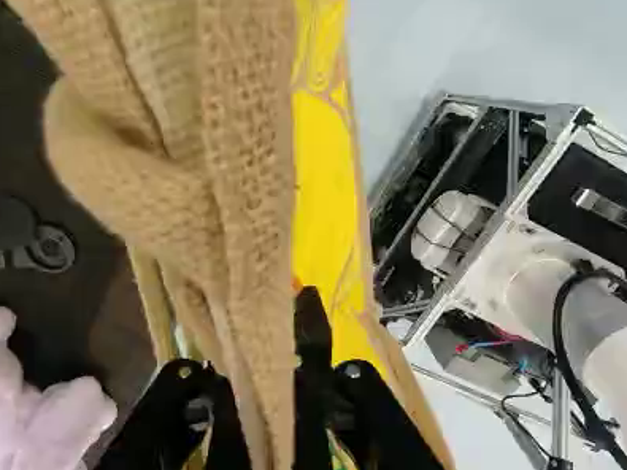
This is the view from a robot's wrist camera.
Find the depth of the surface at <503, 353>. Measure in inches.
32.0 inches

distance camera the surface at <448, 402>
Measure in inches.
59.6 inches

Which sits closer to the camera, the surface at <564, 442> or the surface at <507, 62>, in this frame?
the surface at <564, 442>

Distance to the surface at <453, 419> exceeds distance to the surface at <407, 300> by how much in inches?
27.9 inches

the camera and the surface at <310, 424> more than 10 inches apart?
no

